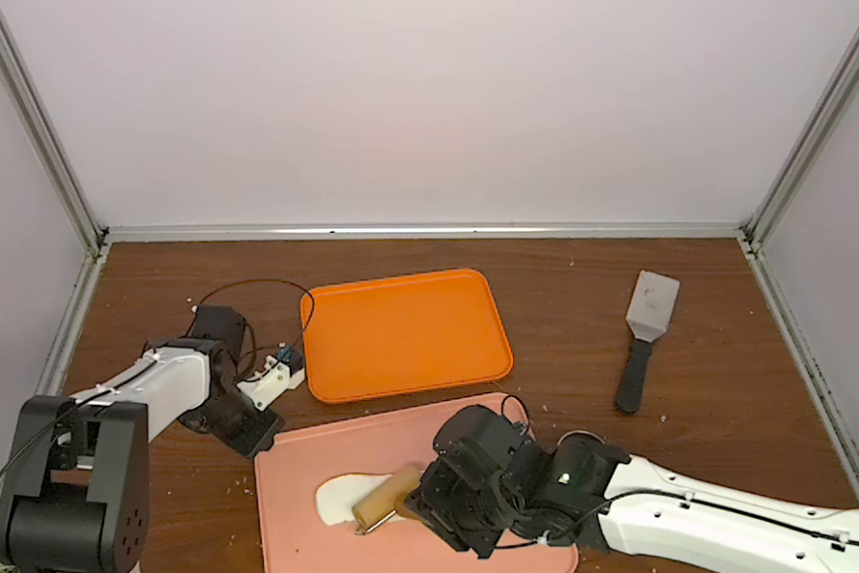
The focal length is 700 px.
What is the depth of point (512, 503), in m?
0.595
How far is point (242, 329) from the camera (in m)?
0.863
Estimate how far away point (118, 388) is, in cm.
58.3
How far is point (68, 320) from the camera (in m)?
1.190
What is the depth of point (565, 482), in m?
0.573
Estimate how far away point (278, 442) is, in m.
0.974
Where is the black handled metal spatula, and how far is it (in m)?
(649, 309), 1.124 m
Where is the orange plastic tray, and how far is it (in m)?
(411, 335), 1.129 m
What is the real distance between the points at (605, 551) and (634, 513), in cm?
5.3
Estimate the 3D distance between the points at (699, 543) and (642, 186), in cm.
80.1
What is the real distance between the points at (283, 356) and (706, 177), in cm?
77.6
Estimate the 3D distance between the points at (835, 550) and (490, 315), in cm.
68.6
